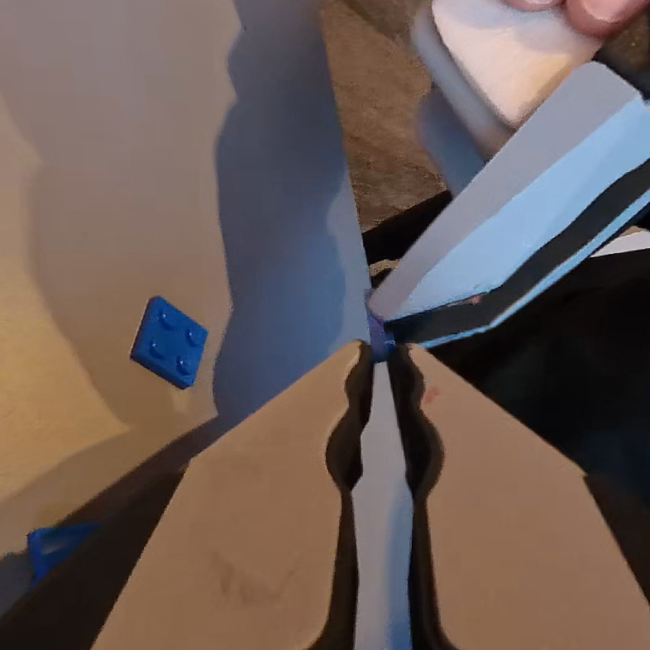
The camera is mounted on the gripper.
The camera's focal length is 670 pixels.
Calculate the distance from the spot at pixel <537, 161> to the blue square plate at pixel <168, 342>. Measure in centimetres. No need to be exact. Approx. 9cm
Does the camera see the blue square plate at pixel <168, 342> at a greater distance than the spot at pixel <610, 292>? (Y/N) N
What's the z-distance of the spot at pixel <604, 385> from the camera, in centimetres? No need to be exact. Approx. 28cm
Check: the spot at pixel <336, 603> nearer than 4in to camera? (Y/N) Y
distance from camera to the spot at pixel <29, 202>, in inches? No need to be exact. Approx. 6in
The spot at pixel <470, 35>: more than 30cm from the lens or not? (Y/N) N
